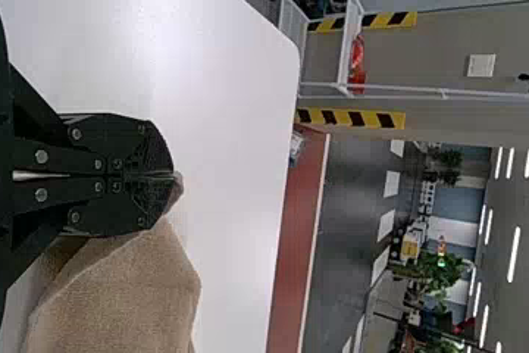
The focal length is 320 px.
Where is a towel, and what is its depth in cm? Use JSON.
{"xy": [122, 293], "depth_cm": 28.1}
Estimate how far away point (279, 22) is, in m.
1.921
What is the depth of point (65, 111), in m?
0.254
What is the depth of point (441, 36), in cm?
186.3
